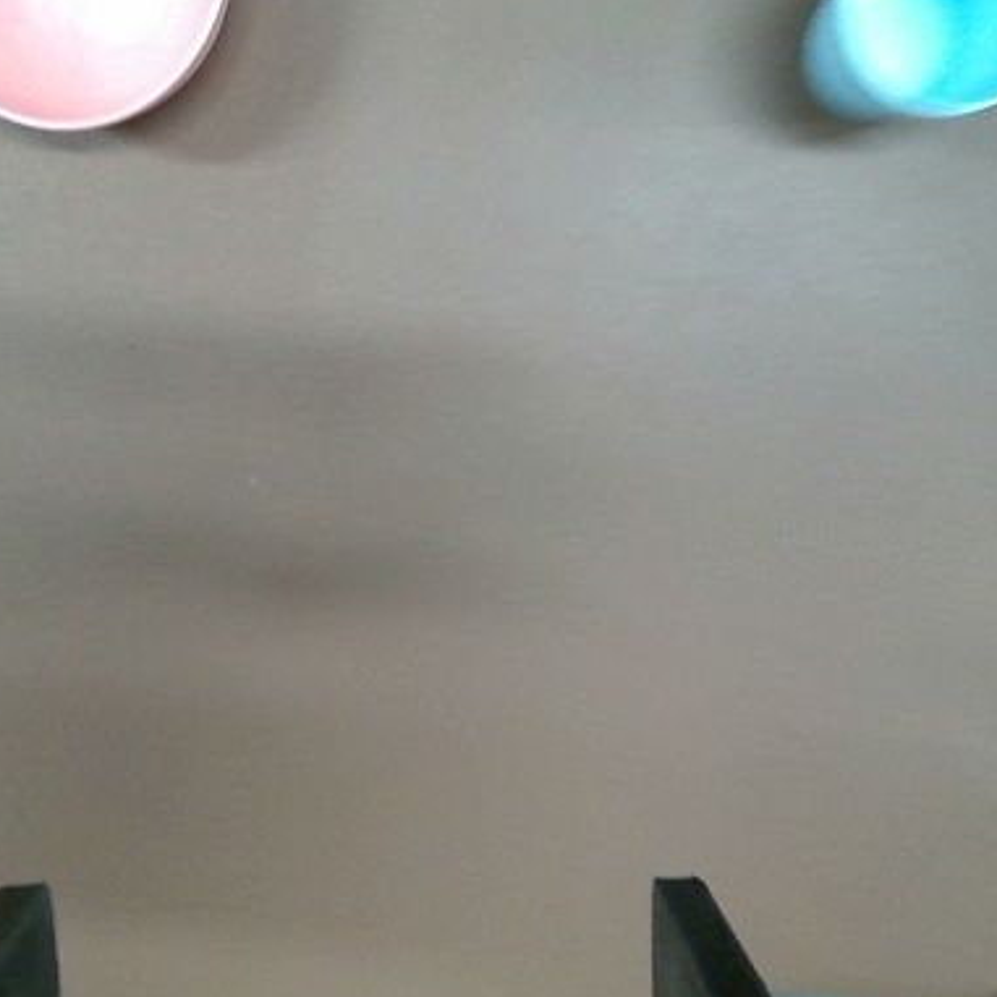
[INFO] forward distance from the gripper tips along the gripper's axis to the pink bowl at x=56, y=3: 29.2 cm
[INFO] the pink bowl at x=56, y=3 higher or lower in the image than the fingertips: Higher
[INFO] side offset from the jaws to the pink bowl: 14.2 cm to the left
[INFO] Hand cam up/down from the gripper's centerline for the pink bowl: Up
